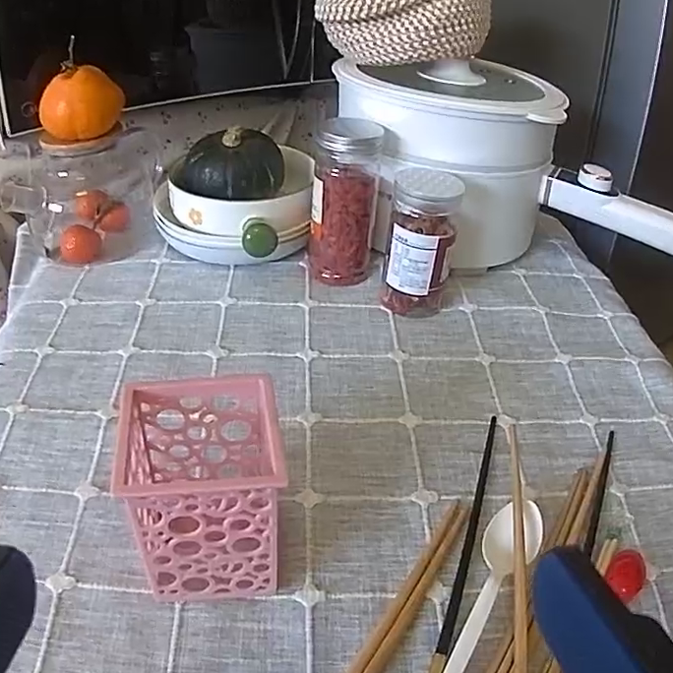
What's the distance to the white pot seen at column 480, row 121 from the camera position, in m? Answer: 0.449m
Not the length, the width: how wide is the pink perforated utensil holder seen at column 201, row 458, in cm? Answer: 7.3cm
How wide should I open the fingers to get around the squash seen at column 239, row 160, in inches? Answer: 3.8in
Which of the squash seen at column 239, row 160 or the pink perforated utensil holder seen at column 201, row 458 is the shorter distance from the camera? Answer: the pink perforated utensil holder
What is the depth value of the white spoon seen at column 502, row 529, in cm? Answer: 33.8cm
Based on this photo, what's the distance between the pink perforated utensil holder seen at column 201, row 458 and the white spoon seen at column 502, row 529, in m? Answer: 0.182m
